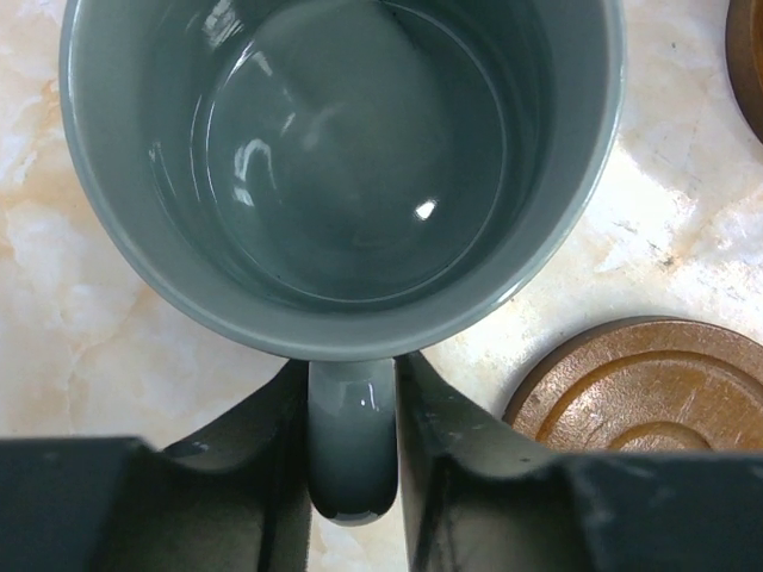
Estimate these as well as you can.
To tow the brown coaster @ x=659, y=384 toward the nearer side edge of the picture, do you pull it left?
no
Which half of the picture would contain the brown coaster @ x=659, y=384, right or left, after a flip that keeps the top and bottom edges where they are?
left
